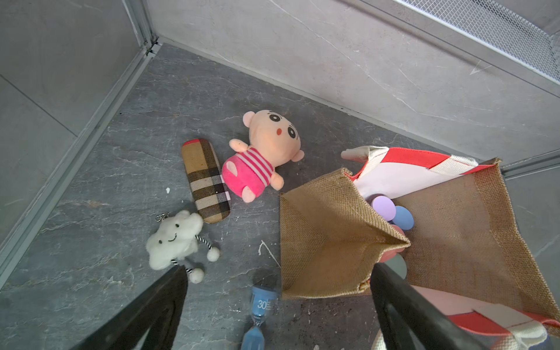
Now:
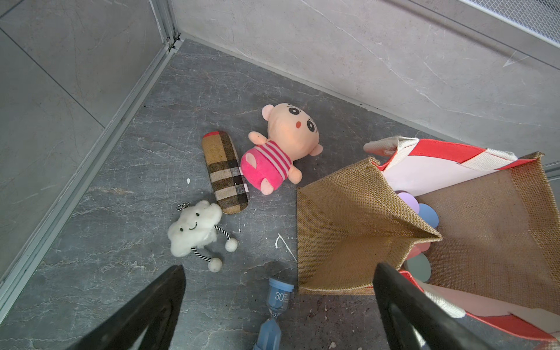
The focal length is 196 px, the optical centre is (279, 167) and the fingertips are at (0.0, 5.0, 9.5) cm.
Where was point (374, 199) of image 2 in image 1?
[348, 207]
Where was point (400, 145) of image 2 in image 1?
[371, 154]
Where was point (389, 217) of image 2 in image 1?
[363, 224]
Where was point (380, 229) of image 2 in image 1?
[356, 235]
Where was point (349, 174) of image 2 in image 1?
[326, 183]
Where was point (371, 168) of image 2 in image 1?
[344, 178]
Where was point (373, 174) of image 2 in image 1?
[346, 184]
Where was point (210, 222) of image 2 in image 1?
[190, 232]
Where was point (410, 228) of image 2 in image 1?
[382, 234]
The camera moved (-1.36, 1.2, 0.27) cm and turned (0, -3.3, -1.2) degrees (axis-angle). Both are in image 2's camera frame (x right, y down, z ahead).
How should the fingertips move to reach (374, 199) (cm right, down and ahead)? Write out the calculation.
Same point in image 1: (348, 207)
Lens distortion: small
Corrected for the turn = (348, 207) rotated by (0, 3.3, 1.2) degrees = (360, 209)
Parallax in x = 360 − 374 = -14 px
Pixels from centre = 360 − 279 = 81 px
Depth = (focal length × move right − pixels from centre × move ahead) / parallax = (196 × (-1.36) − 81 × 0.27) / (-14) = (-266.56 − 21.87) / (-14) = -288.43 / (-14) = 20.6 cm
Right of the camera ≈ 10.0 cm
Down from the camera ≈ 3.1 cm
From the fingertips = (right, down, depth) − fingertips = (10.0, 3.1, 20.6) − (0.0, 5.0, 9.5) = (10.0, -1.9, 11.1) cm
Between the fingers? no
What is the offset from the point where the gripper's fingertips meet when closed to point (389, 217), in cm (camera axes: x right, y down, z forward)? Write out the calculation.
Same point in image 1: (363, 224)
Lens distortion: small
Corrected for the turn = (363, 224) rotated by (0, 3.3, 1.2) degrees = (375, 227)
Parallax in x = 375 − 389 = -14 px
Pixels from centre = 375 − 279 = 96 px
Depth = (focal length × move right − pixels from centre × move ahead) / parallax = (196 × (-1.36) − 96 × 0.27) / (-14) = (-266.56 − 25.92) / (-14) = -292.48 / (-14) = 20.9 cm
Right of the camera ≈ 11.8 cm
Down from the camera ≈ 4.9 cm
From the fingertips = (right, down, depth) − fingertips = (11.8, 4.9, 20.9) − (0.0, 5.0, 9.5) = (11.8, -0.1, 11.4) cm
Between the fingers? no
